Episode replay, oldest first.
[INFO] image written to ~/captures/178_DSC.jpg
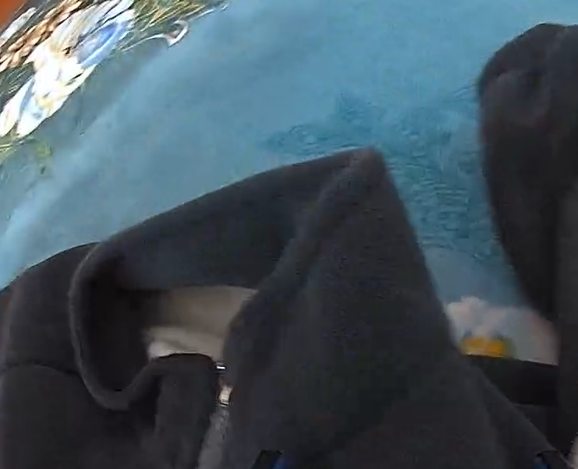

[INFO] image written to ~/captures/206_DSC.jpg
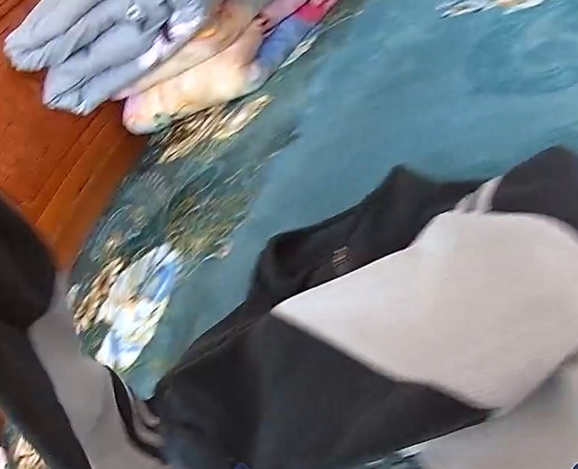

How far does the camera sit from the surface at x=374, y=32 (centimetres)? 71.5 centimeters
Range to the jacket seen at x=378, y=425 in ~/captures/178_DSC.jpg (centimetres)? 11.0 centimeters
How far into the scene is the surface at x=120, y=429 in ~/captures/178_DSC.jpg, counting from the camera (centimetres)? 18.8 centimeters
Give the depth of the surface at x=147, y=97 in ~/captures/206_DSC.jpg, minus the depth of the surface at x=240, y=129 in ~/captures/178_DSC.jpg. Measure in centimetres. 64.3 centimeters
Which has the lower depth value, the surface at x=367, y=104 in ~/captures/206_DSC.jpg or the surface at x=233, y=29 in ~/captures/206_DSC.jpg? the surface at x=367, y=104 in ~/captures/206_DSC.jpg
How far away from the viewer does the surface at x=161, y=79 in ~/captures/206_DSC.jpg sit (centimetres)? 87.3 centimeters
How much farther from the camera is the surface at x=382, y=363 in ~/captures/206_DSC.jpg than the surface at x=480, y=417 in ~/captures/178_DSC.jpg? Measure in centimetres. 15.0 centimeters
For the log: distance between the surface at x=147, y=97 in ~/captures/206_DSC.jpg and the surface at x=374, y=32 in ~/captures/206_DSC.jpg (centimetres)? 47.4 centimeters
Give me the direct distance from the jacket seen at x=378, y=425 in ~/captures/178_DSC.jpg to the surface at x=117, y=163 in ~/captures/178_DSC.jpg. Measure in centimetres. 28.1 centimeters
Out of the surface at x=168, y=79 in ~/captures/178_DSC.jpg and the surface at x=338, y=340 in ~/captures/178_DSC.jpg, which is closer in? the surface at x=338, y=340 in ~/captures/178_DSC.jpg
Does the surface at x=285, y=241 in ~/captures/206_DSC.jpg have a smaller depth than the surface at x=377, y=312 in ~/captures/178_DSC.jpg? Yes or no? no
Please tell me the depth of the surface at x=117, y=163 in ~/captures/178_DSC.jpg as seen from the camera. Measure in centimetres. 32.8 centimeters
